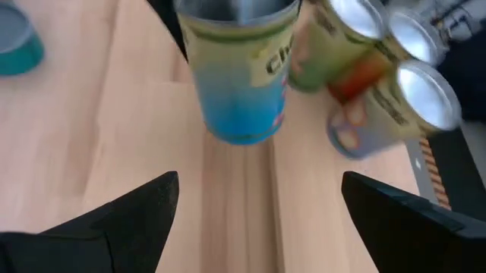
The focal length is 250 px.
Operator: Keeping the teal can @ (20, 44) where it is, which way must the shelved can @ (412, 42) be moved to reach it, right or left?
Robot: left
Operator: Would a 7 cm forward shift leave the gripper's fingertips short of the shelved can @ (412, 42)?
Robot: yes
